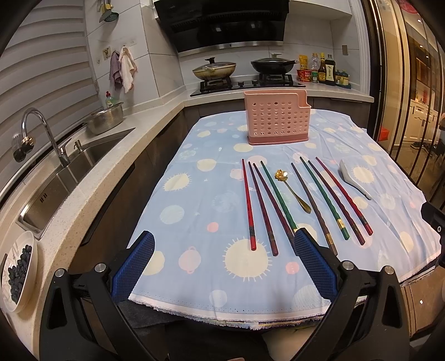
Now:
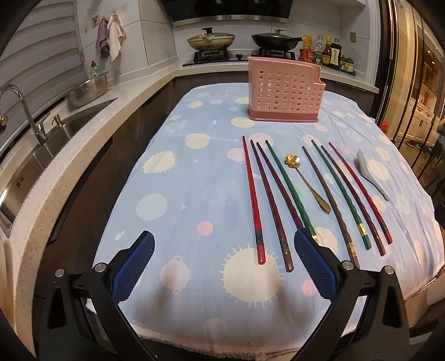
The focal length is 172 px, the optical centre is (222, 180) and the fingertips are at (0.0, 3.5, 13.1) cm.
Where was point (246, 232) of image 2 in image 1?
[243, 228]
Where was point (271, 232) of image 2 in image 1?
[261, 228]
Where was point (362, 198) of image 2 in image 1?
[342, 199]
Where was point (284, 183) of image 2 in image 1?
[273, 193]
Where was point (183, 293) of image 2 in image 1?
[195, 272]
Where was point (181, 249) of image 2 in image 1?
[195, 242]
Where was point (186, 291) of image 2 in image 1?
[197, 271]
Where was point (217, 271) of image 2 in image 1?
[220, 255]
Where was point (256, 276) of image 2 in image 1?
[249, 259]
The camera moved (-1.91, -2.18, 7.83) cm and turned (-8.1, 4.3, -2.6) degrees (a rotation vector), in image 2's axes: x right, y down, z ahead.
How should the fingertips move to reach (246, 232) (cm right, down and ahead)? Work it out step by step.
Same point in image 1: (243, 228)
Lens distortion: small
Corrected for the turn = (243, 228) rotated by (8.1, -4.3, 2.6) degrees = (228, 203)
Disparity in y = 203 - 232 = -29 px
Pixels from centre = 203 - 180 = 23 px
Depth = (focal length × move down - pixels from centre × move ahead) / disparity = (172 × (-2.18) - 23 × 7.83) / (-29) = (-374.96 - 180.09) / (-29) = -555.05 / (-29) = 19.1 cm
Right of the camera ≈ 2.8 cm
Down from the camera ≈ 6.1 cm
Offset = (right, down, depth) - fingertips = (2.8, 6.1, 19.1) - (0.0, 3.5, 13.1) = (2.8, 2.6, 6.0) cm
Would closing now pinch that exact spot? no
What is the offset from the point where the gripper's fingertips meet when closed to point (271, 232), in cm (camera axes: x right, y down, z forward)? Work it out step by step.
Same point in image 1: (261, 228)
Lens distortion: small
Corrected for the turn = (261, 228) rotated by (8.1, -4.3, 2.6) degrees = (245, 204)
Disparity in y = 204 - 232 = -28 px
Pixels from centre = 204 - 180 = 24 px
Depth = (focal length × move down - pixels from centre × move ahead) / disparity = (172 × (-2.18) - 24 × 7.83) / (-28) = (-374.96 - 187.92) / (-28) = -562.88 / (-28) = 20.1 cm
Right of the camera ≈ 6.0 cm
Down from the camera ≈ 6.5 cm
Offset = (right, down, depth) - fingertips = (6.0, 6.5, 20.1) - (0.0, 3.5, 13.1) = (6.0, 3.0, 7.0) cm
Would closing now pinch that exact spot? no
